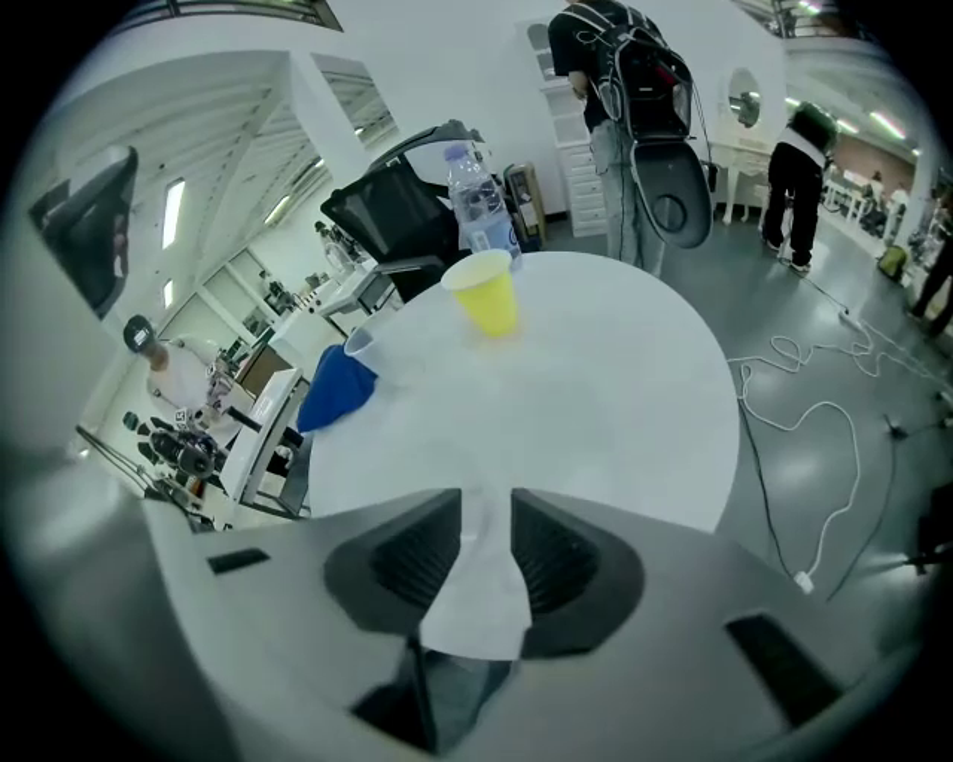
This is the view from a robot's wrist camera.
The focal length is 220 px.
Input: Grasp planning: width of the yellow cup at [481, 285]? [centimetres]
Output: 6 cm
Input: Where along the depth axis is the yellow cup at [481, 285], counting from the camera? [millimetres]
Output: 193 mm
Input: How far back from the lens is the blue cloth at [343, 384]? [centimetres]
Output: 26 cm
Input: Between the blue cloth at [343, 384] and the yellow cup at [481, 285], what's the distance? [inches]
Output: 8 in
